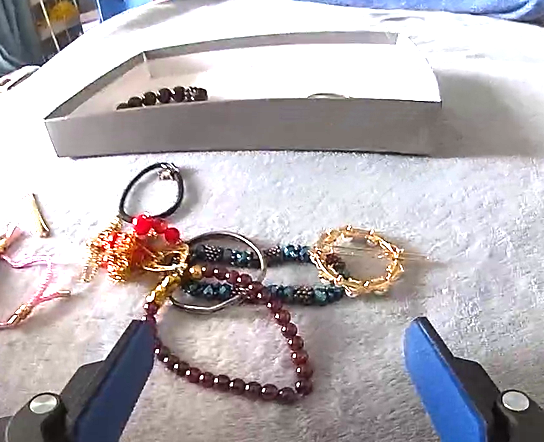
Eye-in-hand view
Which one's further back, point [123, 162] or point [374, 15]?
Point [374, 15].
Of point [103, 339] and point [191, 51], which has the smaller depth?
Point [103, 339] is nearer the lens.
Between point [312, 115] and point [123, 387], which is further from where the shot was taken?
Point [312, 115], I'd say.
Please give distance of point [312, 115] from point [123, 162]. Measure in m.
~0.137m
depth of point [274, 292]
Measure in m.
Approximately 0.153m.
